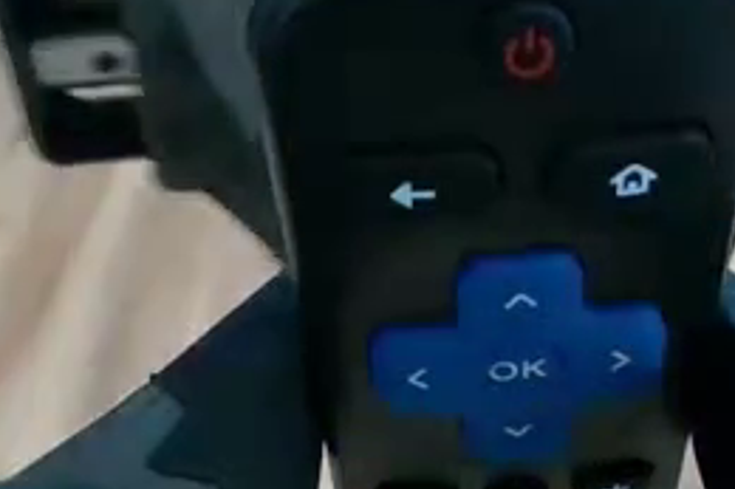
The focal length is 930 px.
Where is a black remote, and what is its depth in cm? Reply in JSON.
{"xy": [513, 35], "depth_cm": 7.1}
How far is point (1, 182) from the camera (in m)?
0.40
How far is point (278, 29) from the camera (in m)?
0.07
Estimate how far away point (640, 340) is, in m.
0.09
